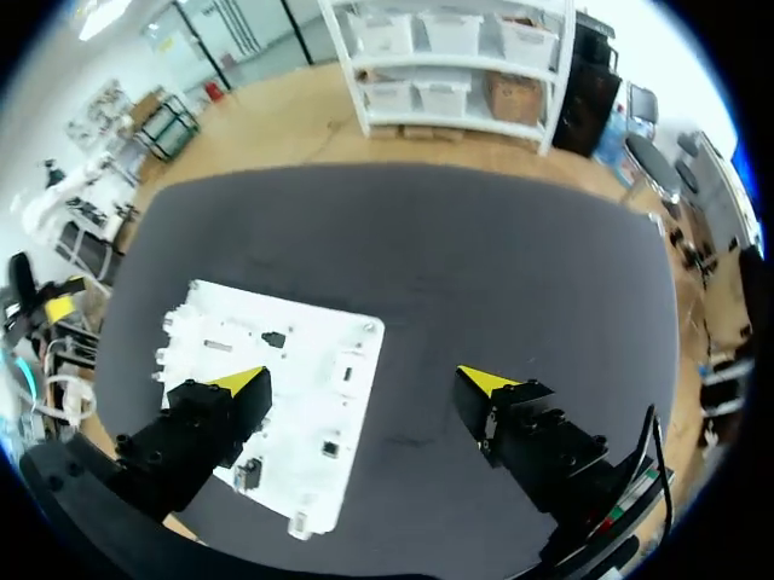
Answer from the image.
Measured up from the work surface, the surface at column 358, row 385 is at 31 millimeters.
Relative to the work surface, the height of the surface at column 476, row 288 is 0 millimeters.
